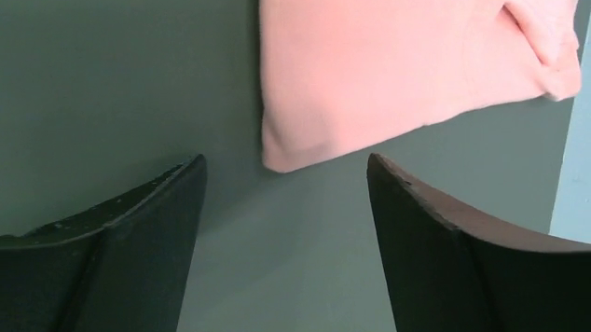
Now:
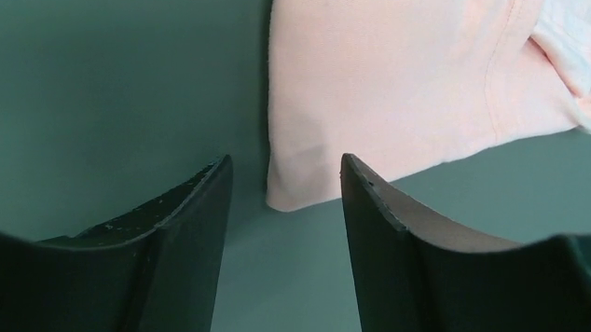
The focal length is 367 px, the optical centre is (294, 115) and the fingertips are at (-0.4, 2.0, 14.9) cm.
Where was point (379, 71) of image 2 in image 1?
[364, 34]
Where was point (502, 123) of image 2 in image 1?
[478, 88]
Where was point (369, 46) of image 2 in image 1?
[354, 9]
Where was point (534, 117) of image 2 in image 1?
[506, 83]
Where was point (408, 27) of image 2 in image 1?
out of view
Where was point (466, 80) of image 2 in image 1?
[445, 45]
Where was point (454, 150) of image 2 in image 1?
[434, 114]
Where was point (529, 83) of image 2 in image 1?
[503, 50]
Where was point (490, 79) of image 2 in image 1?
[467, 46]
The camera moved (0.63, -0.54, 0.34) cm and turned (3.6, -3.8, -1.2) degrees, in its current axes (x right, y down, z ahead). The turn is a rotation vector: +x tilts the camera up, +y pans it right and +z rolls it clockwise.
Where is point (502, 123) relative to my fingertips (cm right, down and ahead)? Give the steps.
In image 1: (478, 88)
Lens distortion: small
Corrected for the turn = (478, 88) rotated by (-3.6, 3.8, 1.2) degrees = (509, 115)
Disparity in y = 115 - 123 = -8 px, too small to triangulate
Depth by eye: about 25.6 cm
Right of the camera: about 14.7 cm
Down from the camera: about 0.5 cm
Offset = (right, down, depth) - fingertips = (14.7, 0.5, 25.6) - (-0.4, 2.0, 14.9) = (15.1, -1.5, 10.7) cm
If I closed now, would that point be between the fingertips? no
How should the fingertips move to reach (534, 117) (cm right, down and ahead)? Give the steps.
In image 1: (506, 83)
Lens distortion: small
Corrected for the turn = (506, 83) rotated by (-3.6, 3.8, 1.2) degrees = (539, 110)
Disparity in y = 110 - 117 = -7 px, too small to triangulate
Depth by eye: about 28.9 cm
Right of the camera: about 19.2 cm
Down from the camera: about 0.1 cm
Offset = (right, down, depth) - fingertips = (19.2, 0.1, 28.9) - (-0.4, 2.0, 14.9) = (19.6, -1.9, 14.0) cm
If I closed now, would that point be between the fingertips? no
